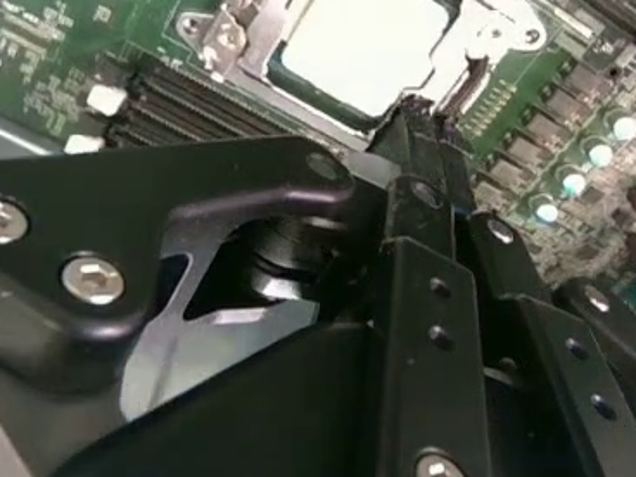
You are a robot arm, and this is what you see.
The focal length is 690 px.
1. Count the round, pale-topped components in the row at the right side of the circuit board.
There are four of them in the row.
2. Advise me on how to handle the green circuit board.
Hold it by its edges and avoid touching the contacts or pressing on the small components.
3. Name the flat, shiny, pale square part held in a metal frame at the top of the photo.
It is a CPU sitting in its socket.
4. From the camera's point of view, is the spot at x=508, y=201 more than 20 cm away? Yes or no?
Yes
